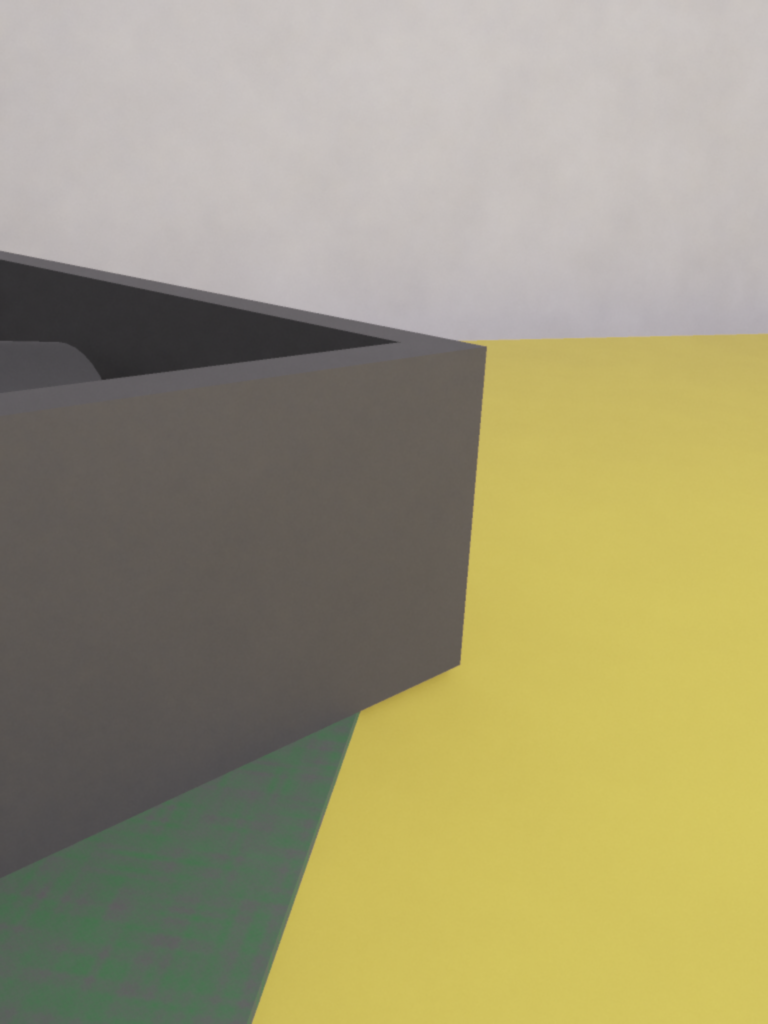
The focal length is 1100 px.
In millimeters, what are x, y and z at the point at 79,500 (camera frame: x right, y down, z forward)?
(-47, -2, 168)

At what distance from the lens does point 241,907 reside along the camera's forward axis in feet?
0.564

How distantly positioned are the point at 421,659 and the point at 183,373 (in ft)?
0.297

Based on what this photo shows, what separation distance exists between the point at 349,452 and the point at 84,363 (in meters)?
0.103

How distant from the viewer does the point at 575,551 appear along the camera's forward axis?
34.5 cm

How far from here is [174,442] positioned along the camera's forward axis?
0.179m

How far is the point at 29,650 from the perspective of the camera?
0.553ft

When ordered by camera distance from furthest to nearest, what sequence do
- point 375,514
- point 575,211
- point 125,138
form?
point 575,211
point 125,138
point 375,514

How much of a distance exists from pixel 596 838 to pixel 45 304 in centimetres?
22.4

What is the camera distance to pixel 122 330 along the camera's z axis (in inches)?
11.88

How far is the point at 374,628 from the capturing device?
9.06 inches

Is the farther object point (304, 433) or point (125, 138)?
point (125, 138)

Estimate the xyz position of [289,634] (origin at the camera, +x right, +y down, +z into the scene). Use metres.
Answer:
(-0.018, 0.024, 0.211)

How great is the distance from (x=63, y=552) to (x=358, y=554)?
6.8cm

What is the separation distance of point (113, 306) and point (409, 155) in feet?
1.606

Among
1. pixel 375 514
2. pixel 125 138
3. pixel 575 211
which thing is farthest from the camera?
pixel 575 211

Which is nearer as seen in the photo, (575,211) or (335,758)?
(335,758)

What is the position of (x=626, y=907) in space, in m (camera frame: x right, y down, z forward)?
(0.040, 0.065, 0.181)

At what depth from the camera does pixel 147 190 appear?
681 millimetres

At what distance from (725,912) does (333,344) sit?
140 mm

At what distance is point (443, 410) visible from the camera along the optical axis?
0.229 m

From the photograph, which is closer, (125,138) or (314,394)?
(314,394)

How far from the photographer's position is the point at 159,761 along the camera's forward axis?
194mm
